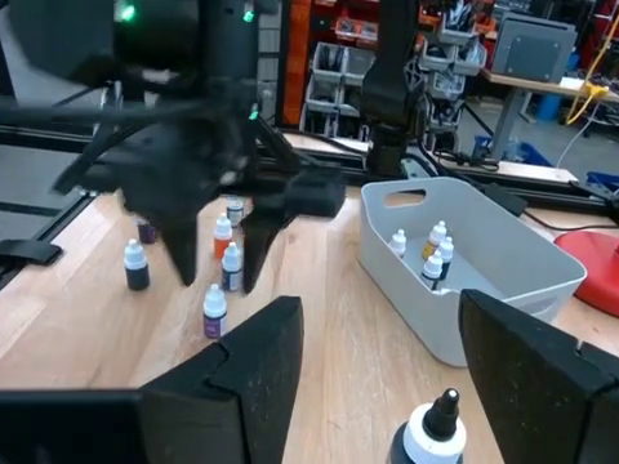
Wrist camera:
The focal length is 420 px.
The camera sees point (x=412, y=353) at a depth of 35.0 centimeters.
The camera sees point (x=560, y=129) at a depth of 374.3 centimeters.
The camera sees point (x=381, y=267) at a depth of 40.0 centimeters.
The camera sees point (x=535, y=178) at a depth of 66.9 centimeters.
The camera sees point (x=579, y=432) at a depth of 5.9 centimeters.
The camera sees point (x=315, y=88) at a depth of 238.3 centimeters.
